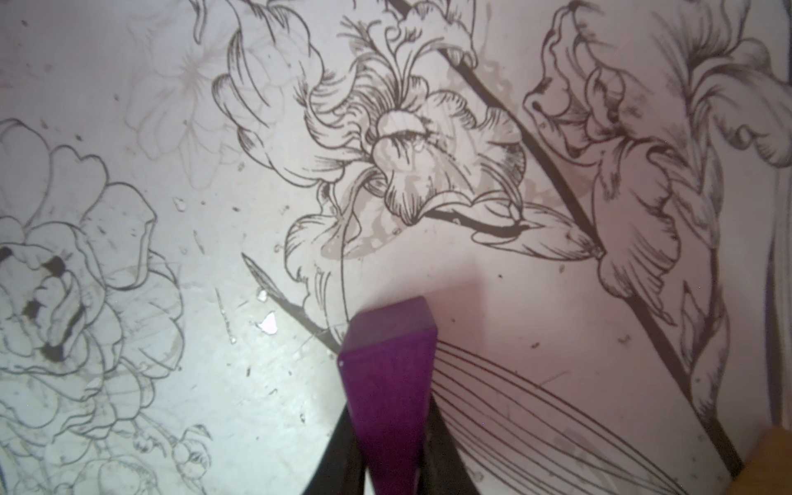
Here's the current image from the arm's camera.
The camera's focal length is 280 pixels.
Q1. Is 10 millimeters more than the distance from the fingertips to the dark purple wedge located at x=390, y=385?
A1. No.

